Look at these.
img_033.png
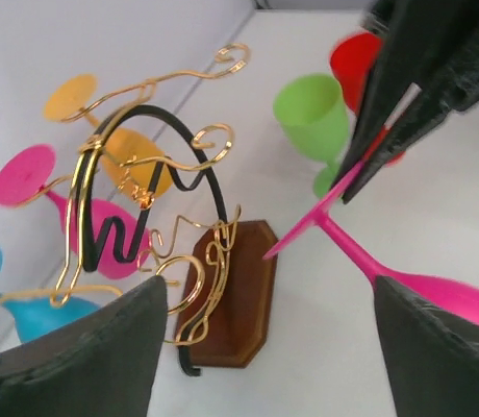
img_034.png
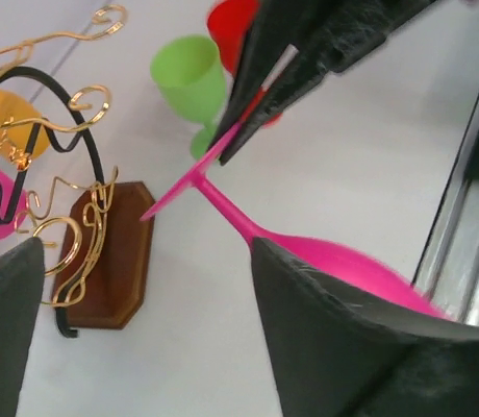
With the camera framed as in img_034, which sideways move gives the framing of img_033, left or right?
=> left
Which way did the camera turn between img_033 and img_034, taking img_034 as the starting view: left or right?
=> left
